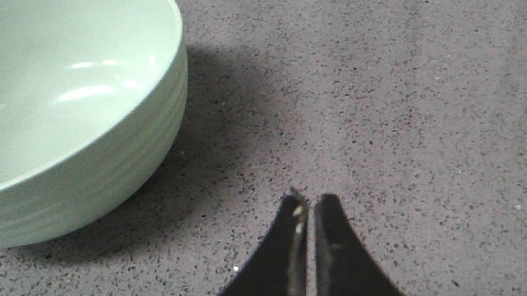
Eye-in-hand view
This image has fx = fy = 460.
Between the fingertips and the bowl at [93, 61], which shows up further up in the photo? the bowl at [93, 61]
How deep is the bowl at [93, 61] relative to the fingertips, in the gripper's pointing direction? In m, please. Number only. 0.248
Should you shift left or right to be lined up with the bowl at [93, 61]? left
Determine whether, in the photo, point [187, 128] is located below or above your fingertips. above
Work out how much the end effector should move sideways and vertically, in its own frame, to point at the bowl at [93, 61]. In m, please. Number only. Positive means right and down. -0.160, 0.026
